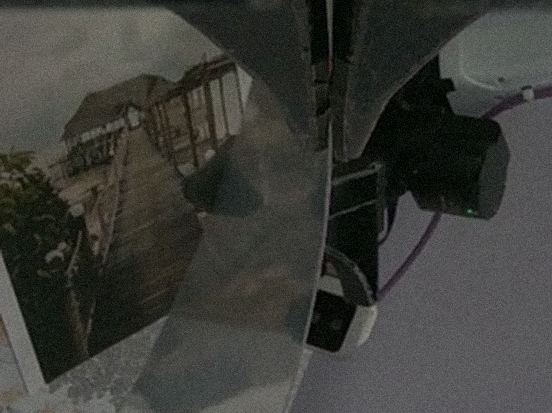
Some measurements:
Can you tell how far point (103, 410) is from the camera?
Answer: 0.711 m
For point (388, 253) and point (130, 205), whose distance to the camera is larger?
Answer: point (388, 253)
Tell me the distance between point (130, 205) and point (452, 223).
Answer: 0.461 m
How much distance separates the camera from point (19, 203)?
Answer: 0.580 m
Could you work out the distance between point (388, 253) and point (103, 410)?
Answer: 0.445 m
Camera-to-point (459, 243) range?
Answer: 0.926 m
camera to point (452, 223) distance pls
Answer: 0.940 m
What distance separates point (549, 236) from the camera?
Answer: 0.859 m
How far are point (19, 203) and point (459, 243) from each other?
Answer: 0.565 m
